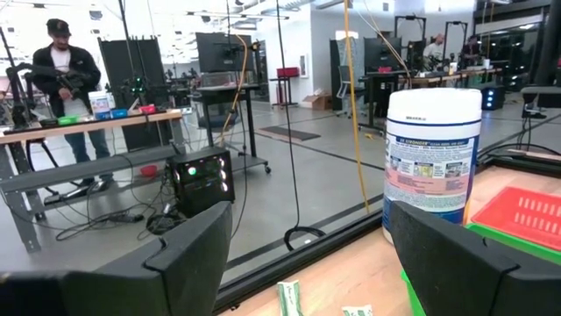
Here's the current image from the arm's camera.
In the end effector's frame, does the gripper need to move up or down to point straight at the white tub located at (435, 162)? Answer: Down.
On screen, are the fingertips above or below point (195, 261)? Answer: Above.
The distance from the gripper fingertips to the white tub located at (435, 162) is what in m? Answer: Roughly 0.261 metres.
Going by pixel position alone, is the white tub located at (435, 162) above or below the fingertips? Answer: Above.
